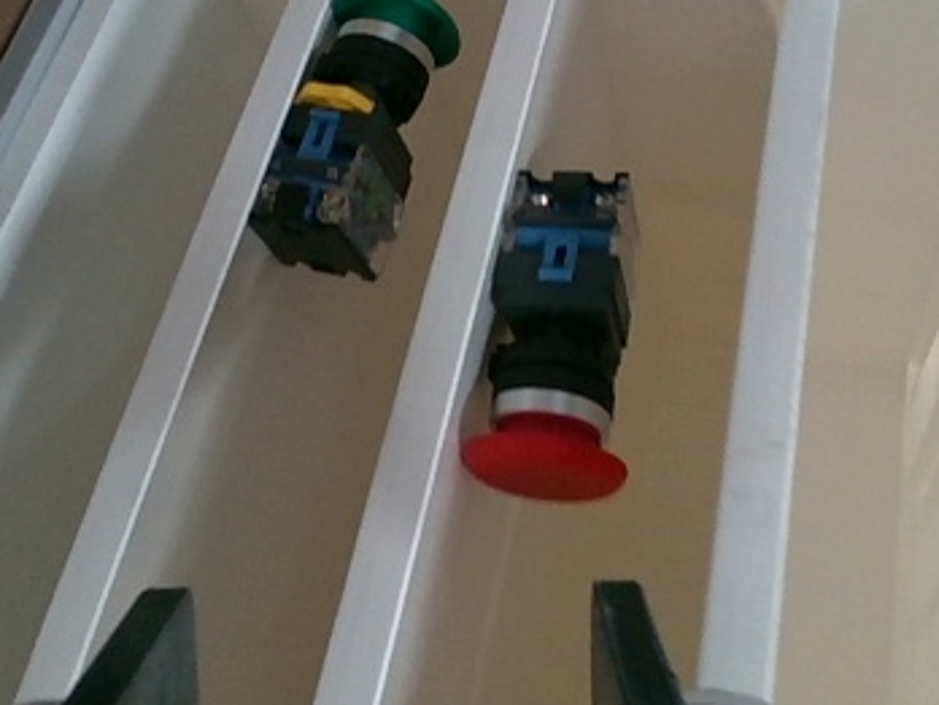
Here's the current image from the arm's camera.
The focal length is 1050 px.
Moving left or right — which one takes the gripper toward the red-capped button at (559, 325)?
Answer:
right
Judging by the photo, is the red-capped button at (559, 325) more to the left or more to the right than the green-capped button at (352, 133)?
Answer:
right
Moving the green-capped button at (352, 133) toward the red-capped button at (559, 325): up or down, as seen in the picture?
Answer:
down
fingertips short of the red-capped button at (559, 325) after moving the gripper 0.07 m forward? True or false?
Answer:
True.
